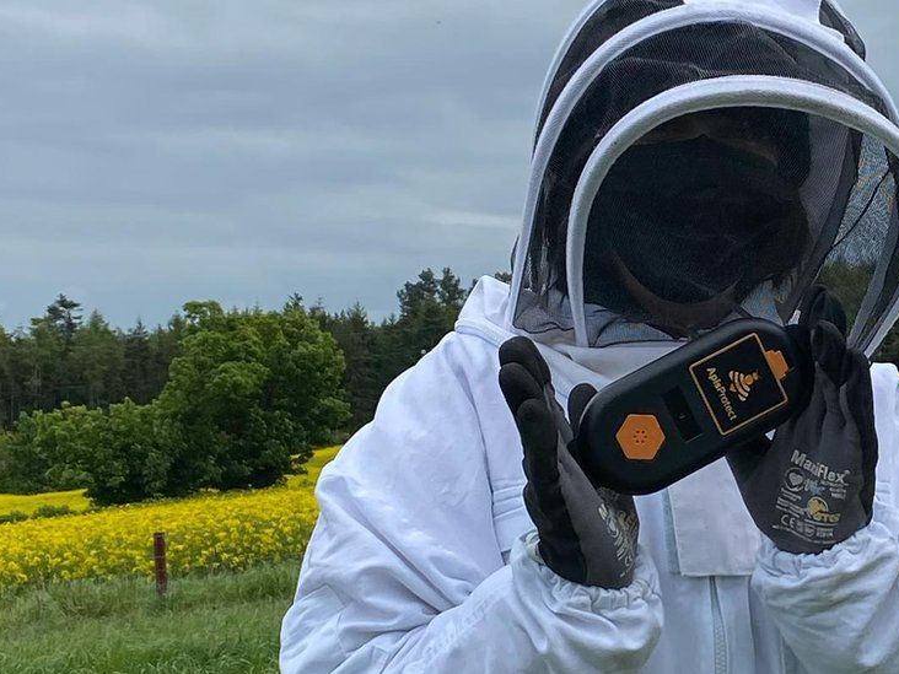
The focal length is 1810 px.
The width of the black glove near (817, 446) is 0.1 m.
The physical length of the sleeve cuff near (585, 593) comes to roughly 0.1 m.
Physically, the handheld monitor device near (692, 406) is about 0.2 m in length.
